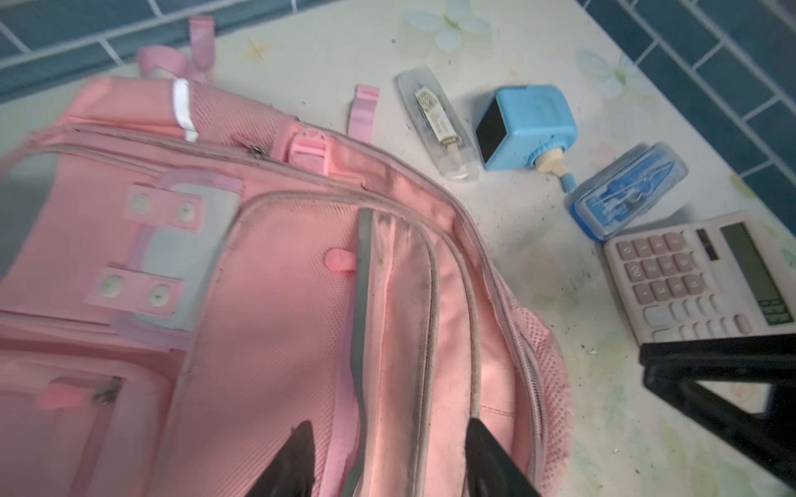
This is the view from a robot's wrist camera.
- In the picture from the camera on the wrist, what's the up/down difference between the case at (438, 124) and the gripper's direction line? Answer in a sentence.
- Measured in the wrist cam image, the case at (438, 124)'s vertical distance from the end effector's aim line is 84 mm up.
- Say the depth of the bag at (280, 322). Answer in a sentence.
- The depth at the bag at (280, 322) is 183 mm.
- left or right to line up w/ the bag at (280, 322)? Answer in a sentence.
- In this image, the bag at (280, 322) sits on the gripper's left.
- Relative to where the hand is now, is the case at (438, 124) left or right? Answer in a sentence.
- Aligning the TCP with the case at (438, 124) requires a shift to the right.
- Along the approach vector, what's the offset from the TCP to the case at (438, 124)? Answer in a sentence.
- The approach-axis offset between the TCP and the case at (438, 124) is 270 mm.
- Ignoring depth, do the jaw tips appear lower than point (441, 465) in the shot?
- No.
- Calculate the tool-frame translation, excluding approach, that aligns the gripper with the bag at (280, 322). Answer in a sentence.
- To center the bag at (280, 322) on the tool axis, the gripper moves 69 mm left and 23 mm down.
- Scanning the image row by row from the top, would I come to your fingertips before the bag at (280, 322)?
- No.
